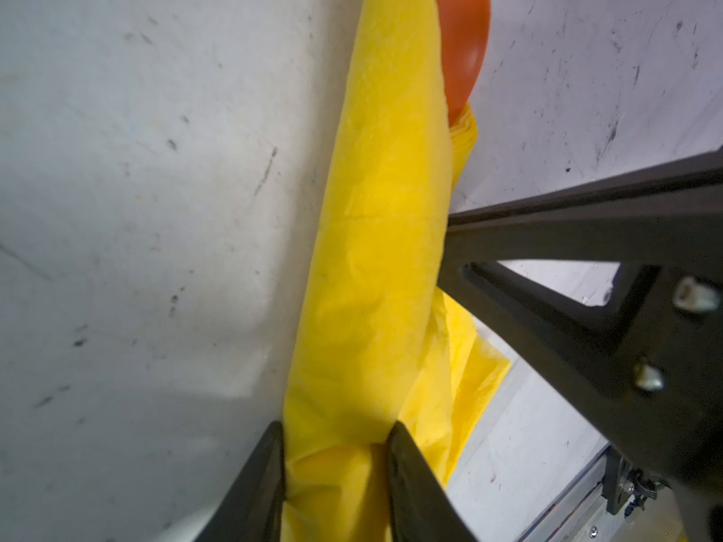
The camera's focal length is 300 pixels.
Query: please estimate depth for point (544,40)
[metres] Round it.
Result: Approximately 0.14 metres.
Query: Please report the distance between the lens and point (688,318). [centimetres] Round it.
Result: Looks like 7 centimetres.
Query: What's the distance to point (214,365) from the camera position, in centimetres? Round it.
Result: Around 8 centimetres.
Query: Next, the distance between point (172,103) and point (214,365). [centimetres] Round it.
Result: They're about 6 centimetres apart.
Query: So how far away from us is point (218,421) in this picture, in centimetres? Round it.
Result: Point (218,421) sits about 9 centimetres away.
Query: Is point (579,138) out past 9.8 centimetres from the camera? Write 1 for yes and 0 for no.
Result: 1
